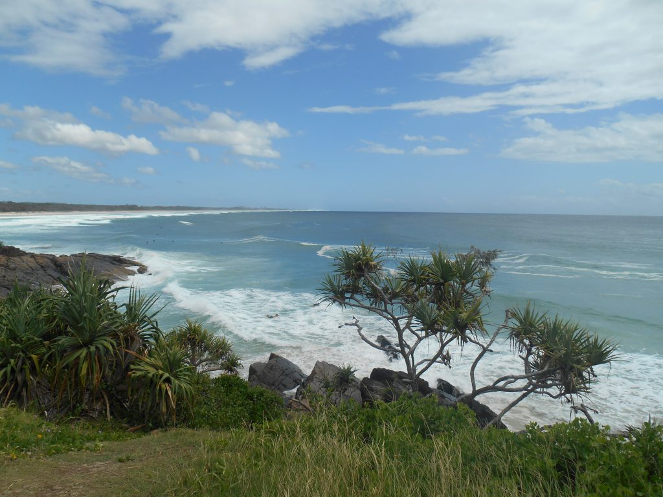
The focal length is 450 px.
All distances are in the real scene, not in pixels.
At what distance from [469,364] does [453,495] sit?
1404 centimetres

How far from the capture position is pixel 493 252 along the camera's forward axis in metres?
42.4

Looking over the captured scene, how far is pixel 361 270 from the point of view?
10727 millimetres

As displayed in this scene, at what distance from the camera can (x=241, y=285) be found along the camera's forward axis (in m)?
30.8

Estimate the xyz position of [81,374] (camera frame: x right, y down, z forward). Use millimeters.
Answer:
(-3812, 1918, 6824)

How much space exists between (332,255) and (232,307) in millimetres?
23975

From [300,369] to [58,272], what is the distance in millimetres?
21398

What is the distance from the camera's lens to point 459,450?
3.94 metres

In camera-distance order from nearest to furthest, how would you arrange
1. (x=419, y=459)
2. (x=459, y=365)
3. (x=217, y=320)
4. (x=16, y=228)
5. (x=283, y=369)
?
1. (x=419, y=459)
2. (x=283, y=369)
3. (x=459, y=365)
4. (x=217, y=320)
5. (x=16, y=228)

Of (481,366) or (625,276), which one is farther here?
(625,276)

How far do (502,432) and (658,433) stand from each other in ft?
4.53

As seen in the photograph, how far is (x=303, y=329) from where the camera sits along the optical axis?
67.8 feet

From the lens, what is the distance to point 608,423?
12.1 meters

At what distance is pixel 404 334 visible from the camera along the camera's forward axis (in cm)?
1936

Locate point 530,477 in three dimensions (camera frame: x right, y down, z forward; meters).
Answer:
(1.63, 1.88, 3.68)

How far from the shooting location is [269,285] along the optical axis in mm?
31312

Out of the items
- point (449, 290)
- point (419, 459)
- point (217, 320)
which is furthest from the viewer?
point (217, 320)

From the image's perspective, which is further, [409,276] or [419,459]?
[409,276]

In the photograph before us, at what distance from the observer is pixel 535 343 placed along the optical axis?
8633 millimetres

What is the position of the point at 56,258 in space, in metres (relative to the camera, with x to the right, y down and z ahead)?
(-18.57, 0.68, 30.20)

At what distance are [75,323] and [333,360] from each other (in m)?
10.7

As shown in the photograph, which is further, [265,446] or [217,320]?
[217,320]

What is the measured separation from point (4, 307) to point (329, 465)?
23.7ft
